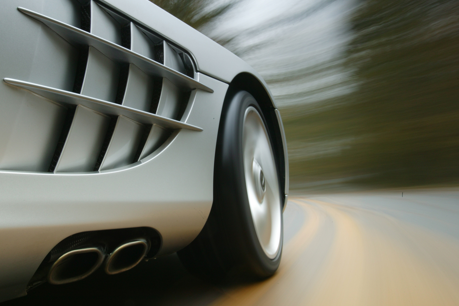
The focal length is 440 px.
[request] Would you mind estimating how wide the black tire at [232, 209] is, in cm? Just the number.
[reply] 23.0
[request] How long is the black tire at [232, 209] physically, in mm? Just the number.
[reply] 622
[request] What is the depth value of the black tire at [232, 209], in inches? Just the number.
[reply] 55.1
